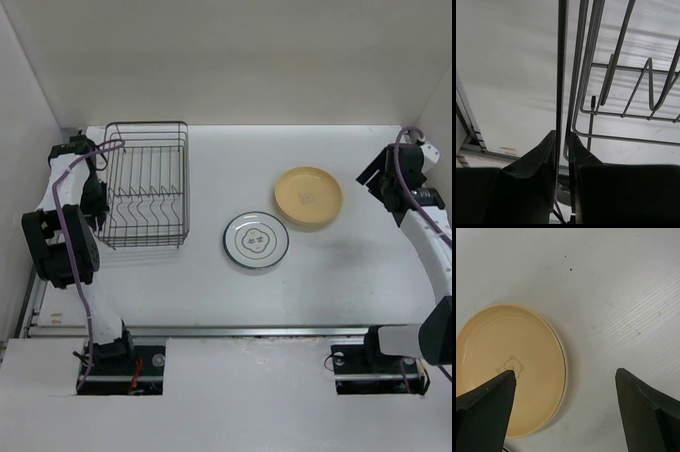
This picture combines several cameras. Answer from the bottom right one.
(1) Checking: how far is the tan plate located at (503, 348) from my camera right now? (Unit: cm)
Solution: 37.7 centimetres.
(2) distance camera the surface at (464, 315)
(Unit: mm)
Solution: 418 millimetres.
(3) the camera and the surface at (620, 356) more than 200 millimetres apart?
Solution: Yep.
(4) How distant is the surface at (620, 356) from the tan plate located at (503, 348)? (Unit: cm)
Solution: 18.8 centimetres.
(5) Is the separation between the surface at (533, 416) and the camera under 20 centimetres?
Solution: Nope.
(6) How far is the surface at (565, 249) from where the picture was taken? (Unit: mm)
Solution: 358 millimetres.
